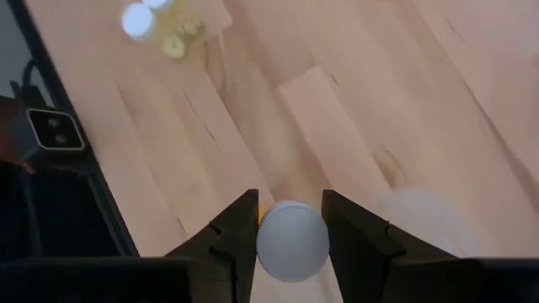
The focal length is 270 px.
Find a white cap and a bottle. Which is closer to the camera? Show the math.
White cap: at (292, 238), depth ≈ 9.6 cm
Bottle: at (150, 32), depth ≈ 21.5 cm
Depths: 9.6 < 21.5
Closer to the camera: white cap
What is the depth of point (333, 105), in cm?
24.2
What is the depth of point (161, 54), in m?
0.278
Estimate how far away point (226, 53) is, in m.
0.264
